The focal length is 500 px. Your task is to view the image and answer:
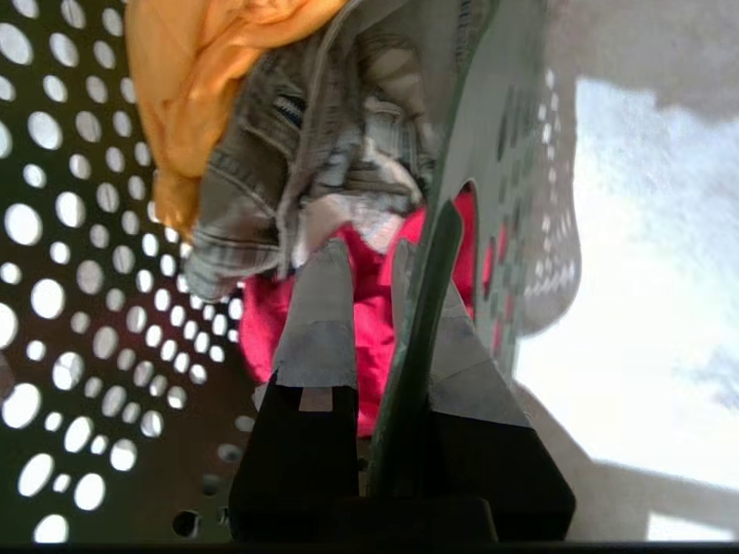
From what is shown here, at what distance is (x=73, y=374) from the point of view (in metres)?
0.207

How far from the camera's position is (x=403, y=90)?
0.307 m

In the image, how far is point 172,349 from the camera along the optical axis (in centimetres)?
26.1

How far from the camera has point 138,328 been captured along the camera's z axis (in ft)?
0.793

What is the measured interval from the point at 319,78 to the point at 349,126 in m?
0.033

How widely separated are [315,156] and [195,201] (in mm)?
75

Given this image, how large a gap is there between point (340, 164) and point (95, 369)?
0.174 meters

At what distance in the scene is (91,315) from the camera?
21.7 cm

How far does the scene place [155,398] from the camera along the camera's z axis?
24.9 centimetres

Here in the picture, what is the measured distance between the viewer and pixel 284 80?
0.275 metres

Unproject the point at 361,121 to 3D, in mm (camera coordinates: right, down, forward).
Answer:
(-6, -93, 297)

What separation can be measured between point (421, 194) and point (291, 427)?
255 mm

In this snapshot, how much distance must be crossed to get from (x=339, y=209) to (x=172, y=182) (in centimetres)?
9.8

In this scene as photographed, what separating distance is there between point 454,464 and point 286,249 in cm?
23.5

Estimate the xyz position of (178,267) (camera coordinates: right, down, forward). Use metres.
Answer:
(-0.107, -0.006, 0.268)

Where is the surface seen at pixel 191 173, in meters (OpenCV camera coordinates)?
(-0.099, -0.058, 0.266)

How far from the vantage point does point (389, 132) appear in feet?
0.992

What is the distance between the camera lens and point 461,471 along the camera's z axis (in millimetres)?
73
